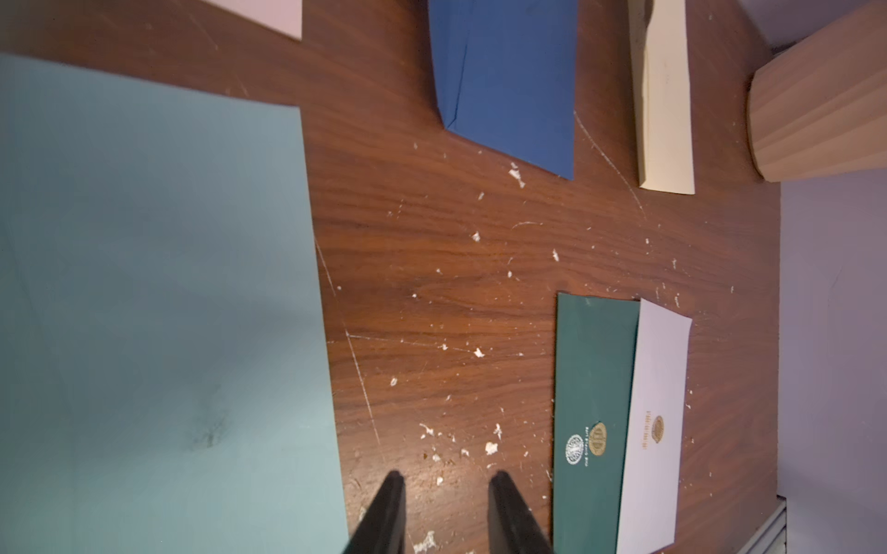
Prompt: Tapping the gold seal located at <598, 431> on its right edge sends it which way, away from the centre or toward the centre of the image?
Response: toward the centre

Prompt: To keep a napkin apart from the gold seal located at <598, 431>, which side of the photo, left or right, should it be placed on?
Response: left

